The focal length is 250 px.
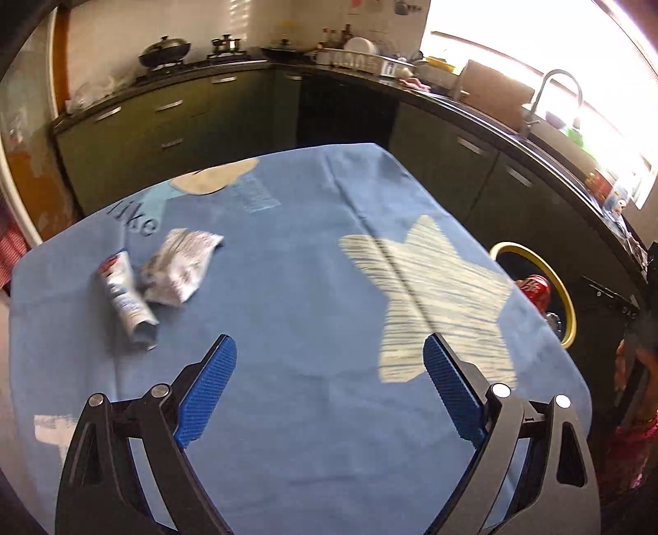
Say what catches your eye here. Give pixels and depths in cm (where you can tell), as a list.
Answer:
- sink tap (537, 100)
- crumpled printed wrapper (178, 266): 17.9 cm
- squashed silver tube (125, 303): 14.8 cm
- dish rack (362, 58): 91.8 cm
- blue tablecloth (308, 288): 21.6 cm

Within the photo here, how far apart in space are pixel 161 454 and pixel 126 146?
1403 millimetres

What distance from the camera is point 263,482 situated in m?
0.12

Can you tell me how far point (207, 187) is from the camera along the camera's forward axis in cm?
26.4

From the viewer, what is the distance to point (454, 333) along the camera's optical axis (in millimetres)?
203

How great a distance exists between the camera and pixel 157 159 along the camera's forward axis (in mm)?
1019

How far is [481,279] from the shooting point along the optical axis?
9.98 inches

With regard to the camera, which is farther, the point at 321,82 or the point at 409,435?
the point at 321,82

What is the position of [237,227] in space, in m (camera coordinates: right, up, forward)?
(-0.093, 0.045, 0.248)

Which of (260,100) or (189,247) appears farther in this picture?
(260,100)

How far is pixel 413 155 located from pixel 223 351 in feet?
3.00

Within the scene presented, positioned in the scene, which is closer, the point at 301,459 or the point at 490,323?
the point at 301,459

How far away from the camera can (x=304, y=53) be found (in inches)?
43.37

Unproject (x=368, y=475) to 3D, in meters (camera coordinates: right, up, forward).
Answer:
(0.028, -0.136, 0.125)

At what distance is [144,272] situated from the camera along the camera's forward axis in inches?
7.41

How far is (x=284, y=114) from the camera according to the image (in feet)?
3.99

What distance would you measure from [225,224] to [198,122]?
122.3 cm

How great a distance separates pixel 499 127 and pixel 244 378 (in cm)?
118.3
